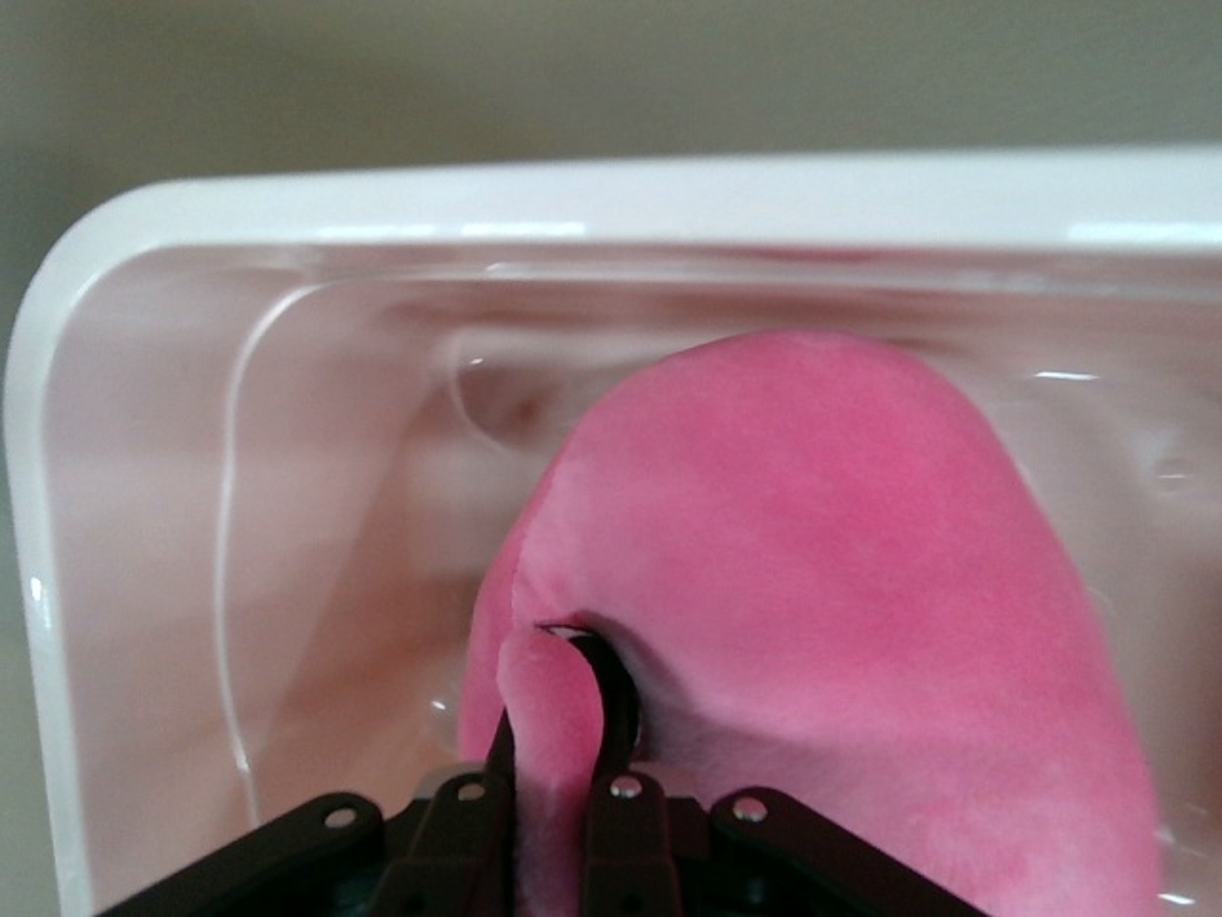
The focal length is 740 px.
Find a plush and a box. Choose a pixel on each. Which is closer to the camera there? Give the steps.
Plush: pixel (825, 574), depth: about 18.0 cm
Box: pixel (294, 392), depth: about 21.9 cm
Depths: 18.0 < 21.9
Closer to the camera: plush
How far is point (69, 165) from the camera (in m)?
0.333
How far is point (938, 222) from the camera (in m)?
0.095
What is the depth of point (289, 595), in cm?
23.7
